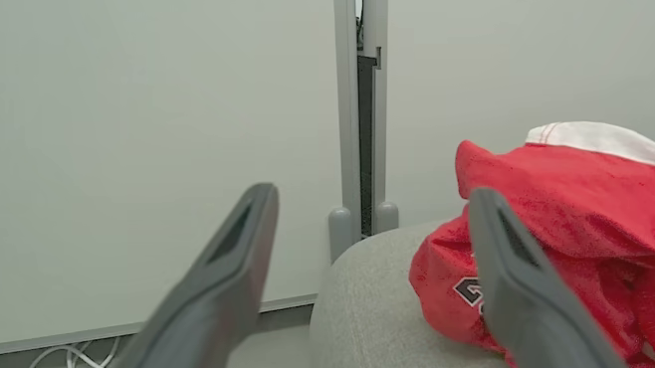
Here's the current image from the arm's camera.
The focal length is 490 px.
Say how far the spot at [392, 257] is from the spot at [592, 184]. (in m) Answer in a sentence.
The vector from the spot at [392, 257] to the spot at [592, 184] has a length of 0.227 metres.
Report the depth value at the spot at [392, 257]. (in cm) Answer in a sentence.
The camera is separated from the spot at [392, 257] by 46.2 centimetres.
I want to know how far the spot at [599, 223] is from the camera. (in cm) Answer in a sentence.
Measured from the camera, the spot at [599, 223] is 24.5 centimetres away.
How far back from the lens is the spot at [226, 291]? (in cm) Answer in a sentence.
The z-distance from the camera to the spot at [226, 291] is 8.2 centimetres.
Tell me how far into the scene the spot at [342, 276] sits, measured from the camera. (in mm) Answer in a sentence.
In this image, the depth of the spot at [342, 276] is roughly 479 millimetres.
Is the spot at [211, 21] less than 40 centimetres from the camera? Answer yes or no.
No
